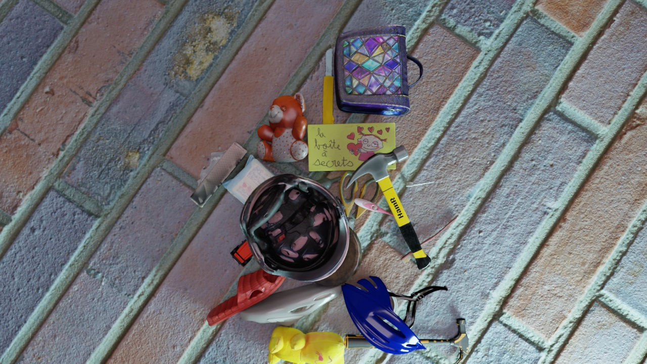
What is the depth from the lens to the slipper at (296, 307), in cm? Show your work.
Opposite edges: (242, 318), (341, 292)
Real span parallel to the image plane ≈ 25.9 cm
Apparent span = √((341 - 242)² + (318 - 292)²) = 102 px
Focal length ≈ 460 px
Depth = focal length · real span / apparent span = 460 · 25.9 / 102 = 116.8 cm
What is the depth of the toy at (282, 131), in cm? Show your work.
Opposite edges: (283, 95), (283, 162)
Real span parallel to the image plane ≈ 17.0 cm
Apparent span = 162 - 95 = 67 px
Depth = focal length · real span / apparent span = 460 · 17.0 / 67 = 116.7 cm
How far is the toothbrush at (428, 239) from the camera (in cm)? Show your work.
Opposite edges: (400, 259), (456, 218)
Real span parallel to the image plane ≈ 18.2 cm
Apparent span = √((456 - 400)² + (259 - 218)²) = 69 px
Depth = focal length · real span / apparent span = 460 · 18.2 / 69 = 121.3 cm
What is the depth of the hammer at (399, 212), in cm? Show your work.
Opposite edges: (352, 174), (430, 261)
Real span parallel to the image plane ≈ 29.2 cm
Apparent span = √((430 - 352)² + (261 - 174)²) = 117 px
Depth = focal length · real span / apparent span = 460 · 29.2 / 117 = 114.8 cm
